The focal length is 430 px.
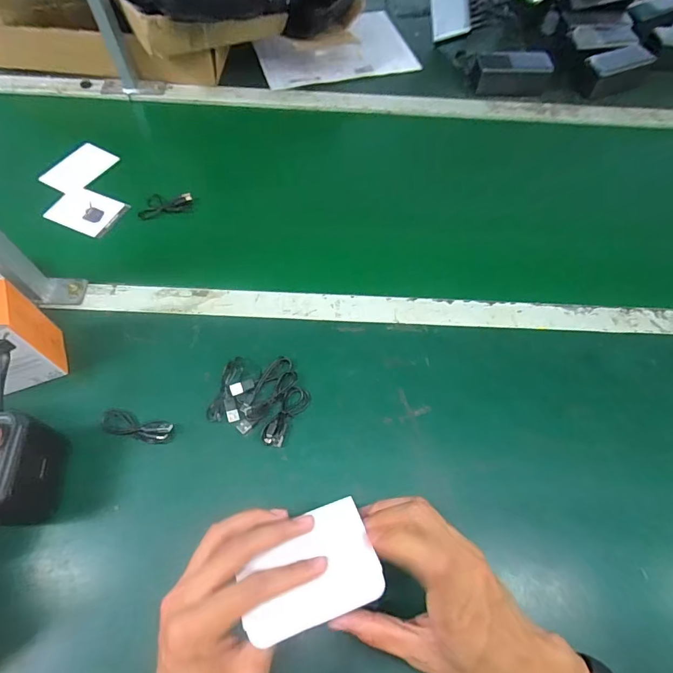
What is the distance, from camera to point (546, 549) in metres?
0.43

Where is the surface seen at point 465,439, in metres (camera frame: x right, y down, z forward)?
(0.145, 0.116, 0.482)

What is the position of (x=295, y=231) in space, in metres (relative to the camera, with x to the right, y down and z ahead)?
(-0.087, -0.221, 0.909)

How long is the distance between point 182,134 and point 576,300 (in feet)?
4.89

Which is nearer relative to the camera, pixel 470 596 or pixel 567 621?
pixel 470 596

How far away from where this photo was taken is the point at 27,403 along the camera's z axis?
0.46 m

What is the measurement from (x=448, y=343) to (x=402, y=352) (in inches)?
2.35

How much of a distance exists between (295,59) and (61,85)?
0.41 meters

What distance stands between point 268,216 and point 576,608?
78.5cm

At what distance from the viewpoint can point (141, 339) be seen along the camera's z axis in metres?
0.53

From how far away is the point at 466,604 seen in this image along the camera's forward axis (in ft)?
0.86

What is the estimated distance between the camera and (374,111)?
763 mm

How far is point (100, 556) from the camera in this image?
1.360ft

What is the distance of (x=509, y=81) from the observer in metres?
0.79

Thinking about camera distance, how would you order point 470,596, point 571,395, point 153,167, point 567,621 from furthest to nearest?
point 153,167 > point 571,395 > point 567,621 > point 470,596

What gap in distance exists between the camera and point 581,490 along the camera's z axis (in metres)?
0.47

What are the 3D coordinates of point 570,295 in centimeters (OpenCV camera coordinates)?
(90.5, -15.8, 166.0)

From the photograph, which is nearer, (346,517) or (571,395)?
(346,517)

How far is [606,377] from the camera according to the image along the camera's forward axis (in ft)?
1.70

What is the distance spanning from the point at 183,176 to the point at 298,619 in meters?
0.79

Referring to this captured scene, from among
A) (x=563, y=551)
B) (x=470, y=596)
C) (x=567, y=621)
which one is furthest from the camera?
(x=563, y=551)

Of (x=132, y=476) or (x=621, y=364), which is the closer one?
(x=132, y=476)

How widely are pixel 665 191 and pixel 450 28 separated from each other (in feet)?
2.89
